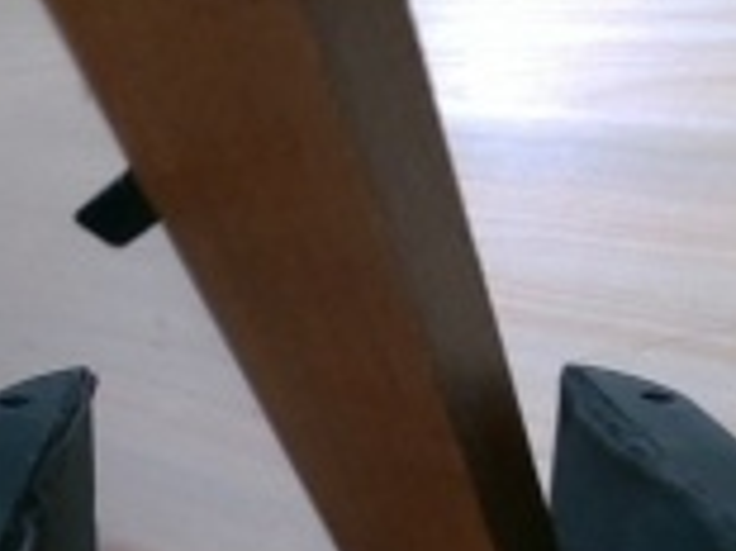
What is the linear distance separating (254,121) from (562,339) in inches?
8.20

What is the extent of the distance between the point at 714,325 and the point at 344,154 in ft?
0.68

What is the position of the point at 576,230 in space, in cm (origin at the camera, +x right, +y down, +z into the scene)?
(5.4, -1.1, 28.3)

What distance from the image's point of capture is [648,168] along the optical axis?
11.50 inches

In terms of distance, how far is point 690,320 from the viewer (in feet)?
0.82

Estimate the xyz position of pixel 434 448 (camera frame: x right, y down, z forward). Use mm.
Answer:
(5, 13, 75)

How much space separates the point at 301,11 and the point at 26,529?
0.139 ft

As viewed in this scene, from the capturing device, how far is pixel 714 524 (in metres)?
0.08

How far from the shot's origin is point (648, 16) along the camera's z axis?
341 mm

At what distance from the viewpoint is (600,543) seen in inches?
3.58

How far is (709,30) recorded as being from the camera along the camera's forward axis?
12.86 inches

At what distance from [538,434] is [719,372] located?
41 mm

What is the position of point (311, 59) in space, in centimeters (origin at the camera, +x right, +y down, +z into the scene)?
(-0.3, -1.1, 5.4)

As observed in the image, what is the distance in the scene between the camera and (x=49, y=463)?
79 mm

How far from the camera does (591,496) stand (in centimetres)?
9.3

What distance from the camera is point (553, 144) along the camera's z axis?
31.1 cm
